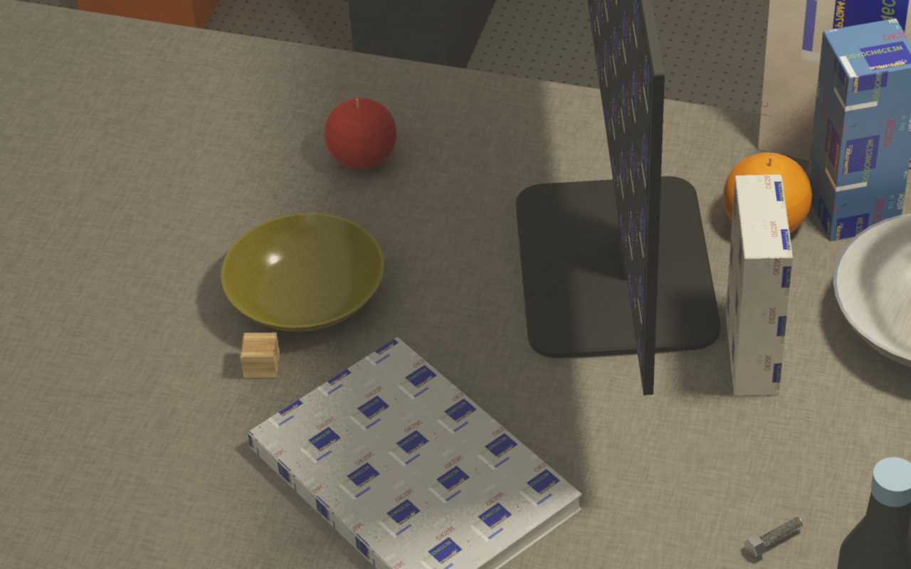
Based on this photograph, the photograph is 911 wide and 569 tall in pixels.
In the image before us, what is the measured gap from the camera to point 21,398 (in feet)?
6.00

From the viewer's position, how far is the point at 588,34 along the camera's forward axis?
326.9cm

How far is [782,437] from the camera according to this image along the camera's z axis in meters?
1.76

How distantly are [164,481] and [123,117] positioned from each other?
481mm

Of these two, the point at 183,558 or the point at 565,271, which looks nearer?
the point at 183,558

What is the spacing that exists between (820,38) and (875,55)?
99 millimetres

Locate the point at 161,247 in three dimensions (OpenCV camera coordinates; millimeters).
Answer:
(-274, -35, 1957)

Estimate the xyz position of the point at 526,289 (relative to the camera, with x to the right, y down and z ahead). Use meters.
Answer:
(0.064, 0.004, 1.883)

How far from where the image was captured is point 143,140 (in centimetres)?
206.5

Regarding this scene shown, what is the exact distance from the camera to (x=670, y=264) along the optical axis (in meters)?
1.90

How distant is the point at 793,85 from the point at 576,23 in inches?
53.87

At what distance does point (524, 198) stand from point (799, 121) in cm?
26.9

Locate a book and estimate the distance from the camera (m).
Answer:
(413, 468), 1.728 m

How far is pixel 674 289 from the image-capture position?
6.153 feet

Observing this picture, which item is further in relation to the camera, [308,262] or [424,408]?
[308,262]

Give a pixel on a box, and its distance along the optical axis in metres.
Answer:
(861, 127), 1.830 metres

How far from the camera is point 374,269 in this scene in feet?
6.19

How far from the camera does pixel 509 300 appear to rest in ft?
6.20

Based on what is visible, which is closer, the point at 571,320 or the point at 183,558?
the point at 183,558
